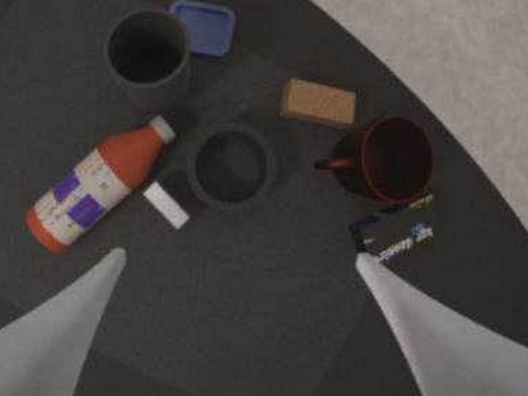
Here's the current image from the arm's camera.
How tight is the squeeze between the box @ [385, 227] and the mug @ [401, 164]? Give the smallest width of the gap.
~2.2 centimetres.

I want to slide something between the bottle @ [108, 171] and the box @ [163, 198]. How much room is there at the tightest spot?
~1.0 centimetres.

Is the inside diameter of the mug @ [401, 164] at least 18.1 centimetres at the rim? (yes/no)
No.

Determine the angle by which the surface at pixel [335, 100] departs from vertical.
~90 degrees.

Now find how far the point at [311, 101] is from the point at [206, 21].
~16.0 centimetres.

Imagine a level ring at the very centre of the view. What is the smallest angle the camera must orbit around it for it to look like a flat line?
~78 degrees.

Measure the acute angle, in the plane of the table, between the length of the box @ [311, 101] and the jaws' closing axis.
~7 degrees.

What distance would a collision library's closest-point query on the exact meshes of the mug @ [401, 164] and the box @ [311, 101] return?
~0.6 centimetres.

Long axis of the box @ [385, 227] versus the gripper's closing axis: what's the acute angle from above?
~23 degrees.

